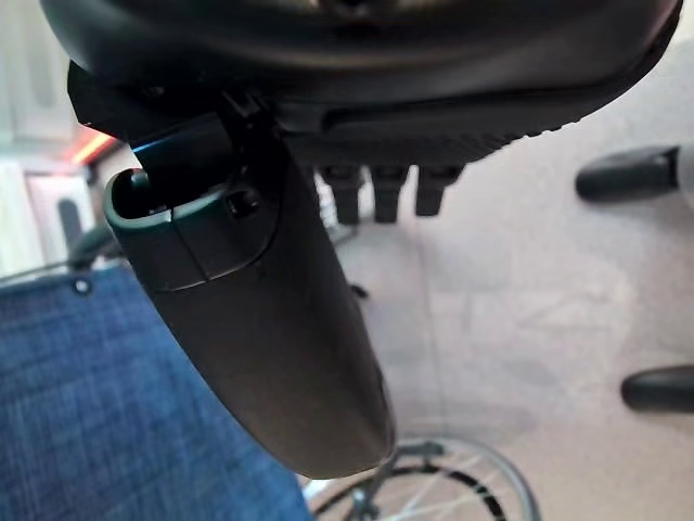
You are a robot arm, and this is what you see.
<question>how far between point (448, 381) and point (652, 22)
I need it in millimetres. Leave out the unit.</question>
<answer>684</answer>
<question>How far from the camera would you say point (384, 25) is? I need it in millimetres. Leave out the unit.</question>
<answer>41</answer>
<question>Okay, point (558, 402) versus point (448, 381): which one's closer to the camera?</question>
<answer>point (558, 402)</answer>
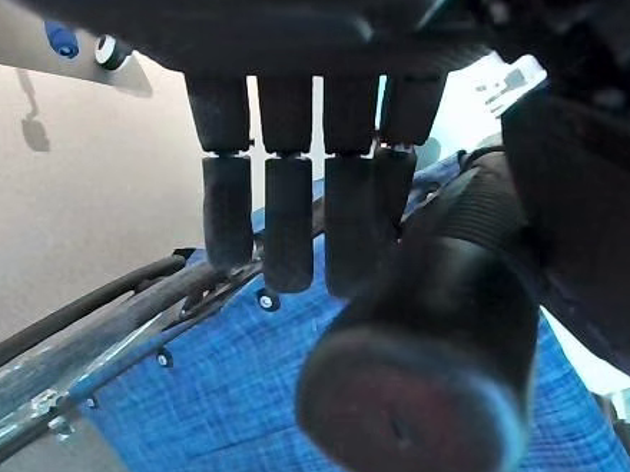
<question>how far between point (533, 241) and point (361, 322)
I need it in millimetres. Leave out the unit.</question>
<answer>38</answer>
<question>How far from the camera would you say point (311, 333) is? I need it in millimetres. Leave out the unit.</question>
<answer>277</answer>
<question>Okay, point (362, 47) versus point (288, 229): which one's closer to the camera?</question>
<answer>point (362, 47)</answer>
